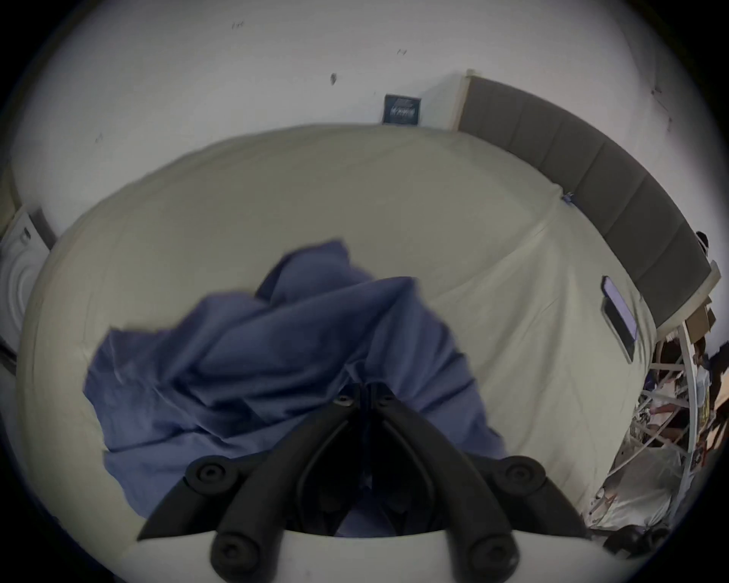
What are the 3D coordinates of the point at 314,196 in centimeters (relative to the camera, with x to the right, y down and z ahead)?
(-6.3, -11.9, 24.8)

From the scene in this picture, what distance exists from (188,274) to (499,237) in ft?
1.218

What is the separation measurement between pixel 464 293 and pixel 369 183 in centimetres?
19.5

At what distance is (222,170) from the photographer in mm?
287

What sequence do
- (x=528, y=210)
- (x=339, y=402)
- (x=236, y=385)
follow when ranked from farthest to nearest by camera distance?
(x=528, y=210) → (x=236, y=385) → (x=339, y=402)

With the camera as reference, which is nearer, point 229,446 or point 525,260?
point 229,446

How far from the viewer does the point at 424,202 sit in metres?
0.264

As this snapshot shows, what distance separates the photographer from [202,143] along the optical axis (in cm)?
39.1

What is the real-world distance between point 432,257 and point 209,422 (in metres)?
0.236

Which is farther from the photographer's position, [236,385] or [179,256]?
[179,256]

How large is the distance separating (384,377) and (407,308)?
0.139 ft

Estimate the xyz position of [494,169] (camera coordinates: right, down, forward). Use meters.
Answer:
(0.295, -0.280, 0.382)

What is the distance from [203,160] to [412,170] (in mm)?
430

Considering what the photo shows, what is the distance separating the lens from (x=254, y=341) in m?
0.124

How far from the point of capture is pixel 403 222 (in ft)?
0.773

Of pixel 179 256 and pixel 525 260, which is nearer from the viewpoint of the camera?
pixel 179 256

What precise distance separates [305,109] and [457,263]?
32.59 inches

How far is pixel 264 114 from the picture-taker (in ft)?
1.828

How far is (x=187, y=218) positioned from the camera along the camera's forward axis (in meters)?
0.214

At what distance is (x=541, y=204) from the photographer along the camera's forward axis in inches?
13.16

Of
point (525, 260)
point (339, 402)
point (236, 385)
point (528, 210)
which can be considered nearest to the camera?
point (339, 402)

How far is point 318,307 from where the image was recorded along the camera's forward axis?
13.0 centimetres

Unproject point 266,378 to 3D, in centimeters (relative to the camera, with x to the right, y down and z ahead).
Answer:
(-6.1, 5.3, 11.8)
